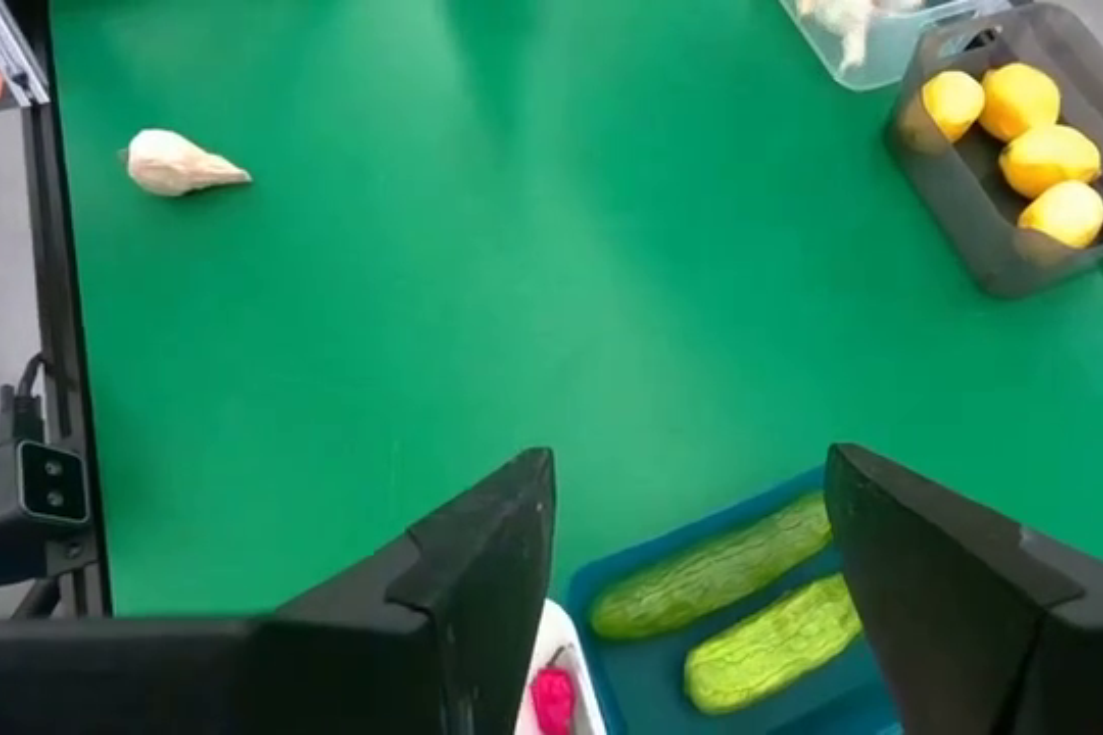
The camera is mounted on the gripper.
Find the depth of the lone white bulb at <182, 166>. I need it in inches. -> roughly 18.4 in
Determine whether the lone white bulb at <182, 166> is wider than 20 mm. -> yep
